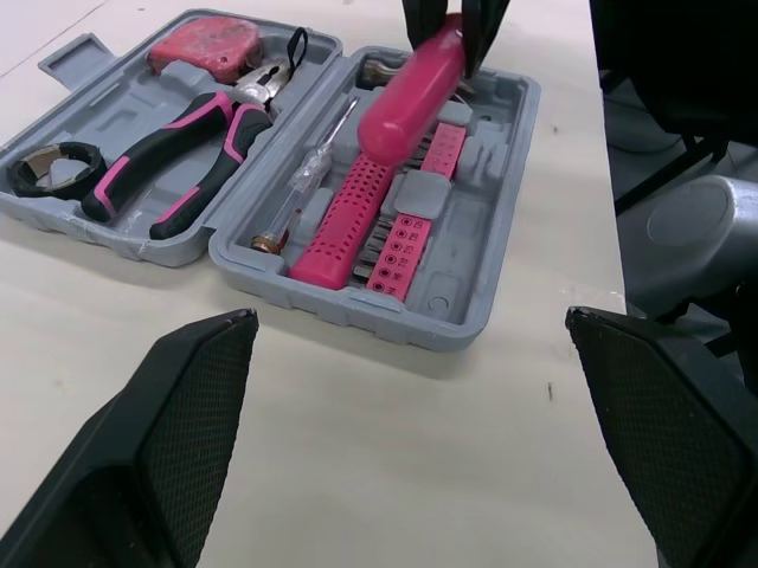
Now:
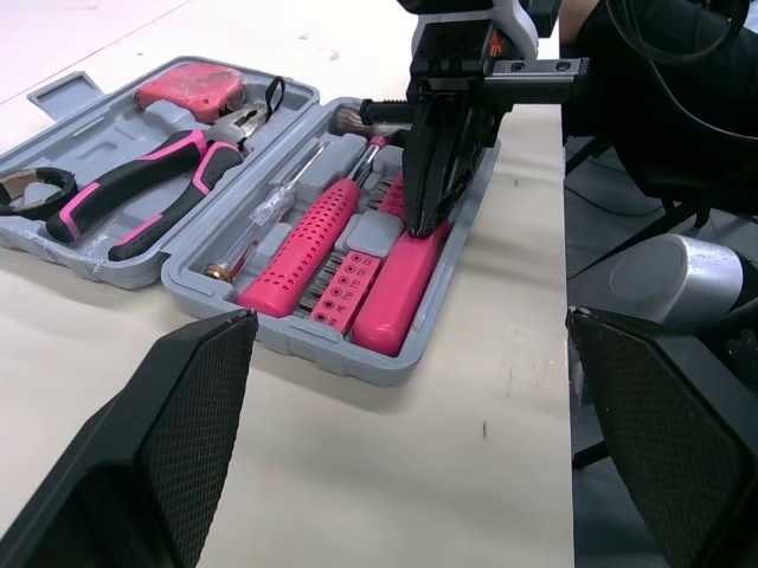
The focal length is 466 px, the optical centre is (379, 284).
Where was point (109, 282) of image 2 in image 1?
[153, 260]
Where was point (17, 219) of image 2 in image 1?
[50, 200]
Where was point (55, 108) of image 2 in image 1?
[68, 76]
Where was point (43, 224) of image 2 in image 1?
[77, 204]
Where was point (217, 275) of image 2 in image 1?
[264, 248]
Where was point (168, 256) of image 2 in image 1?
[213, 231]
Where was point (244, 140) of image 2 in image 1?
[270, 100]
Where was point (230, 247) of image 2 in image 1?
[274, 218]
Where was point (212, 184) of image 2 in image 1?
[244, 150]
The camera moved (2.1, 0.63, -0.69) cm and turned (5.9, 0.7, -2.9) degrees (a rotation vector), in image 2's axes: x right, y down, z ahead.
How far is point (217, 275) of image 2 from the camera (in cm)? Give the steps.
In image 1: (264, 248)
Lens distortion: small
With the camera's turn undone = (264, 248) rotated by (-5.9, -0.7, 2.9) degrees = (259, 290)
Disparity in x = 259 - 217 = 42 px
Pixels from centre = 259 - 379 = -120 px
Depth = (focal length · move right - pixels from centre · move ahead) / disparity = (466 · 2.1 - (-120) · (-0.69)) / 42 = (978.6 - 82.8) / 42 = 895.8 / 42 = 21.3 cm
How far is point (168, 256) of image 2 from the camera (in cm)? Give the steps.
In image 1: (213, 231)
Lens distortion: small
With the camera's turn undone = (213, 231) rotated by (-5.9, -0.7, 2.9) degrees = (209, 271)
Disparity in x = 209 - 168 = 41 px
Pixels from centre = 209 - 379 = -170 px
Depth = (focal length · move right - pixels from centre · move ahead) / disparity = (466 · 2.1 - (-170) · (-0.69)) / 41 = (978.6 - 117.3) / 41 = 861.3 / 41 = 21.0 cm
